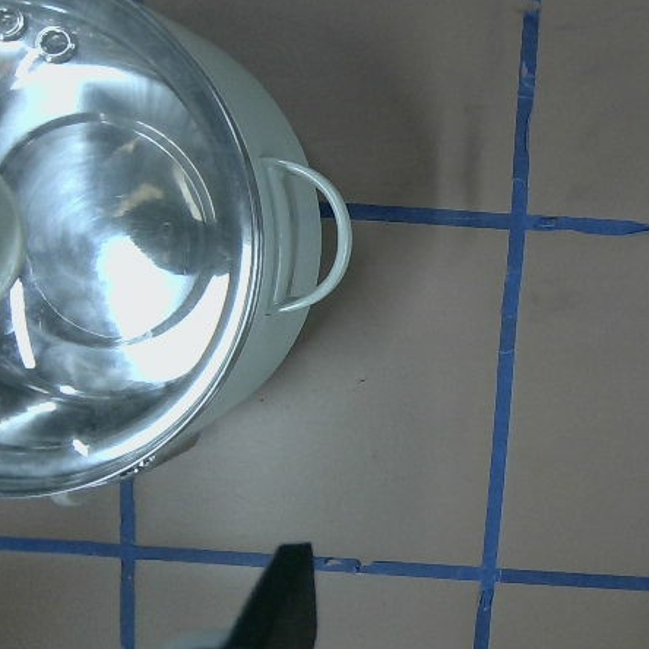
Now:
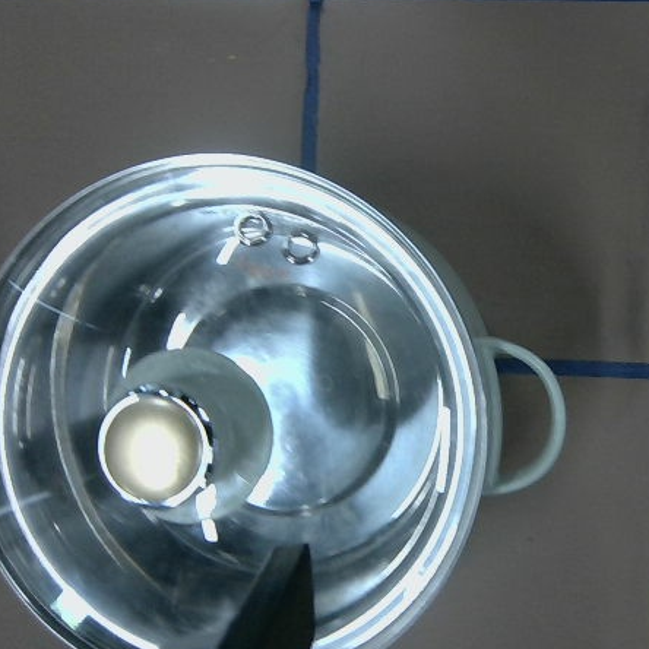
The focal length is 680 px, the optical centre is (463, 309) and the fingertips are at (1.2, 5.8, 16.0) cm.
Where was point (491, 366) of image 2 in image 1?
[281, 187]
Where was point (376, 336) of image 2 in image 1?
[183, 156]
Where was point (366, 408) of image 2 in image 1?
[179, 228]
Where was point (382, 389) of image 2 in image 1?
[196, 210]
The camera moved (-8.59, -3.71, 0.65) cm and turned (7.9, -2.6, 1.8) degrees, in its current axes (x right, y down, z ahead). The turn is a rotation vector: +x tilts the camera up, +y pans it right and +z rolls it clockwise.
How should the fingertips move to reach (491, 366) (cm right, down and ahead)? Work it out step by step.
In image 1: (281, 187)
Lens distortion: small
Without the rotation = (281, 187) rotated by (-7.9, 2.6, -1.8) degrees = (314, 288)
Disparity in x = 314 − 491 = -177 px
Pixels from centre = 314 − 463 = -149 px
Depth = (focal length × move right − pixels from centre × move ahead) / disparity = (680 × (-8.59) − (-149) × 0.65) / (-177) = (-5841.2 − (-96.85)) / (-177) = -5744.35 / (-177) = 32.5 cm
Right of the camera = (x − centre x) × depth / focal length = (491 − 463) × 32.5 / 680 = 1.3 cm
Down from the camera = (y − centre y) × depth / focal length = (366 − 309) × 32.5 / 680 = 2.7 cm
Offset = (right, down, depth) − fingertips = (1.3, 2.7, 32.5) − (1.2, 5.8, 16.0) = (0.1, -3.1, 16.5) cm
If I closed now, would that point be between the fingertips? no
